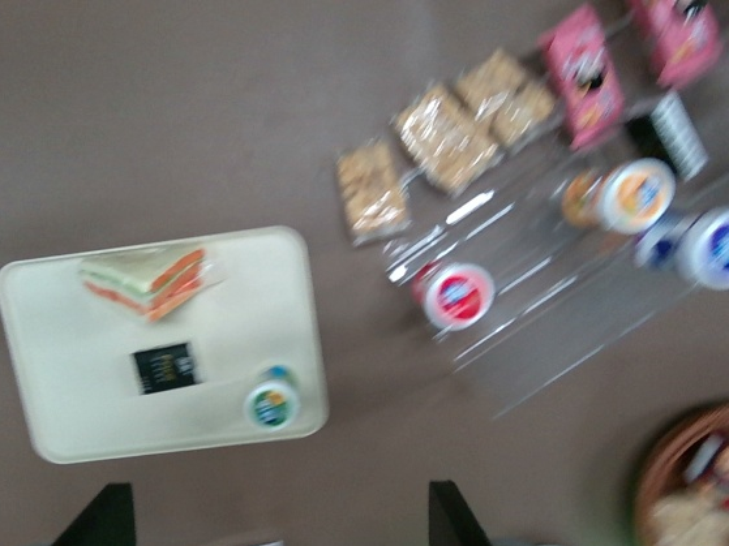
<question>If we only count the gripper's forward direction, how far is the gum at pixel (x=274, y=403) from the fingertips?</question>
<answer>39.2cm forward.</answer>
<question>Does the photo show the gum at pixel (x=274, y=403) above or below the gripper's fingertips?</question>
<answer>The gum at pixel (x=274, y=403) appears above the gripper's fingertips in the photo.</answer>
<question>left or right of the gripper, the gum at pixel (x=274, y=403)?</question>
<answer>Left for the gum at pixel (x=274, y=403).</answer>
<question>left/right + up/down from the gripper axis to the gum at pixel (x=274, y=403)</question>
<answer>The gripper should go 4.0cm left and 9.7cm down.</answer>
